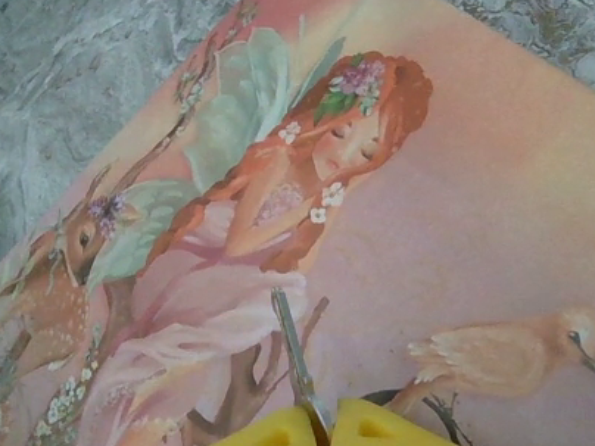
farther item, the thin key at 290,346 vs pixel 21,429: Pixel 21,429.
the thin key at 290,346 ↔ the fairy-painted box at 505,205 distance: 48 mm.
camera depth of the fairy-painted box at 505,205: 100 mm.
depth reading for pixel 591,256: 90 mm.
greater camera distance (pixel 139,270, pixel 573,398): Pixel 139,270.
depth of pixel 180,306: 134 mm.
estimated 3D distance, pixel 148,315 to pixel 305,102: 64 mm.
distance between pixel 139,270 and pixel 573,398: 105 mm.
